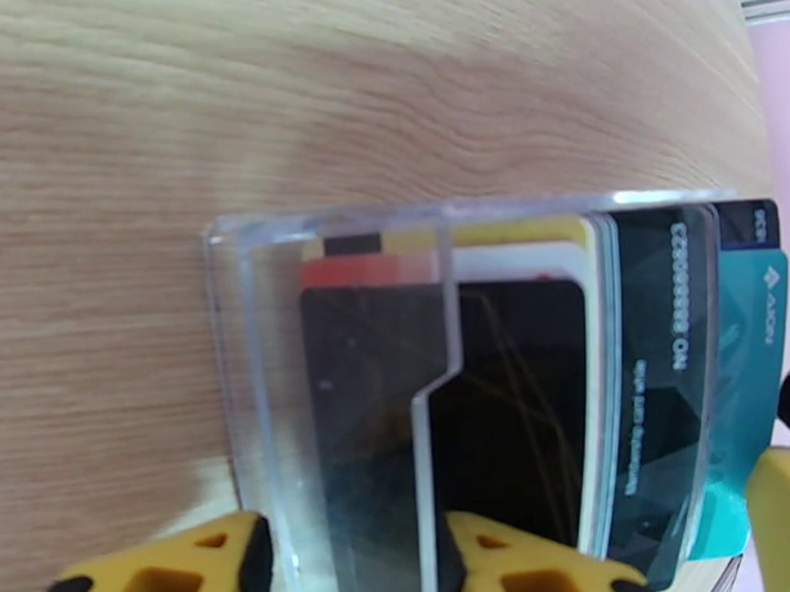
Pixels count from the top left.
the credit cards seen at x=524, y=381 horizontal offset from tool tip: Right 3 centimeters
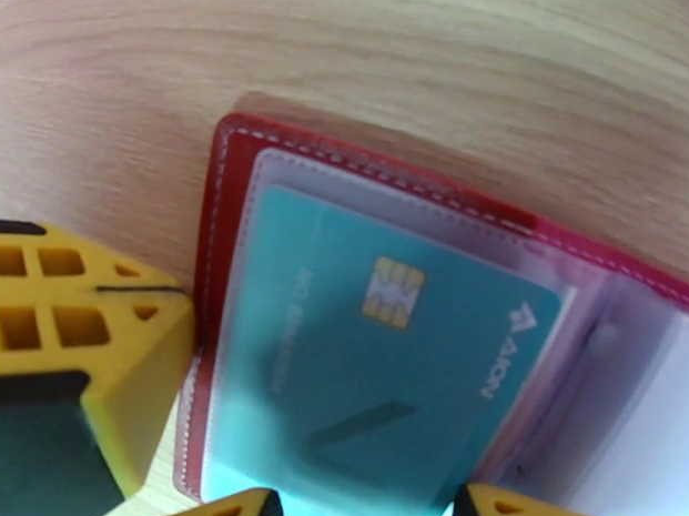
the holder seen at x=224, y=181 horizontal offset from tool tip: Left 3 centimeters
